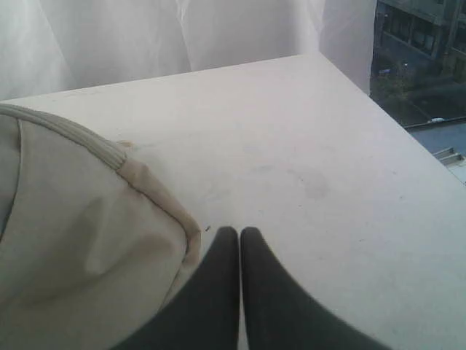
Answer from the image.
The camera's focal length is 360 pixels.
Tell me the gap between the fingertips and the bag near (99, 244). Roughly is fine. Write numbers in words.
Sixteen centimetres
